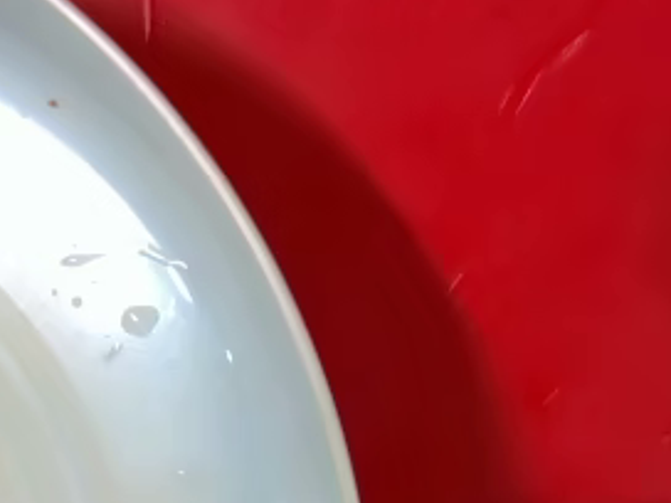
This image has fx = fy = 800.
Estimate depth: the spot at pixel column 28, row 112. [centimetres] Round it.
About 11cm.
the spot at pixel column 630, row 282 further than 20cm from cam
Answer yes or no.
No.
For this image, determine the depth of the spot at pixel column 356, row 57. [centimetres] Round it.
About 11cm.
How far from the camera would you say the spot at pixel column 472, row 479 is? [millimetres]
About 109mm.
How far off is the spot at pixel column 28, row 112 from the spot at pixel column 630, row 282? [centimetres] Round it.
About 8cm.
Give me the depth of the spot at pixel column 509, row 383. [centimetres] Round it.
About 11cm.
